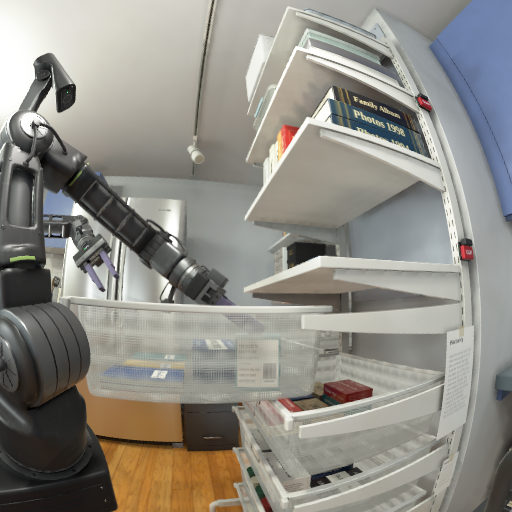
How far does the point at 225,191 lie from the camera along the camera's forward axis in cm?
275.6

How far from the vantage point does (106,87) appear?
4.223 feet

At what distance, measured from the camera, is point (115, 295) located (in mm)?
1546

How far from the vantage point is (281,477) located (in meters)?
0.505

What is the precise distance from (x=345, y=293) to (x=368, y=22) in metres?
1.353

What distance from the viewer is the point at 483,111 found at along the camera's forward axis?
0.625 meters

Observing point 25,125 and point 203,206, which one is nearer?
point 25,125

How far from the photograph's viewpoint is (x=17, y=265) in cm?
20.2

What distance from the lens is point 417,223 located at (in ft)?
2.374

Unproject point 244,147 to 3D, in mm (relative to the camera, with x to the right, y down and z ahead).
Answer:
(-99, -938, 2129)

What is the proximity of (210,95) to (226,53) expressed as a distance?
1.228 ft

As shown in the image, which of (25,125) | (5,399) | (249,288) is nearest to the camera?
(5,399)

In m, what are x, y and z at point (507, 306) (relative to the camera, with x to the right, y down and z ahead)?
(0.781, 0.157, 0.534)

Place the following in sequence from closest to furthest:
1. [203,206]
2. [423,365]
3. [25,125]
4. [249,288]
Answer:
[25,125] → [423,365] → [249,288] → [203,206]

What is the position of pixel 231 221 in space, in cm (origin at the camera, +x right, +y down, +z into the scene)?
(-25.5, -36.0, 270.4)

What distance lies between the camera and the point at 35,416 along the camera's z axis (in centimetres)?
17.1

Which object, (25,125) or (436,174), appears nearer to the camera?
(25,125)

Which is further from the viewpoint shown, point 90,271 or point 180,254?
point 90,271

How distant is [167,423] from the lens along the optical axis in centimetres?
144.2

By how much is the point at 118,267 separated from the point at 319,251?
155.7 cm

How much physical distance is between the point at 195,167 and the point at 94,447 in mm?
2491

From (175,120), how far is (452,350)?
2072mm

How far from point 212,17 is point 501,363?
1.820 meters
